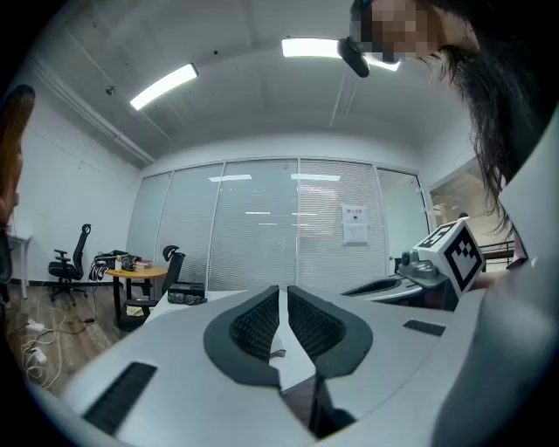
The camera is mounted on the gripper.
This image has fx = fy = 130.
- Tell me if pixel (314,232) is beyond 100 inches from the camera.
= No.
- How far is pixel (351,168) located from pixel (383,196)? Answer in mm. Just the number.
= 601
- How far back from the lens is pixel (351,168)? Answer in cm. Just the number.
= 164
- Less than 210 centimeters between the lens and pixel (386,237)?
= Yes.
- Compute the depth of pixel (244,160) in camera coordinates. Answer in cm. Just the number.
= 177
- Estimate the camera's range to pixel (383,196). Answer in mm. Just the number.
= 1524
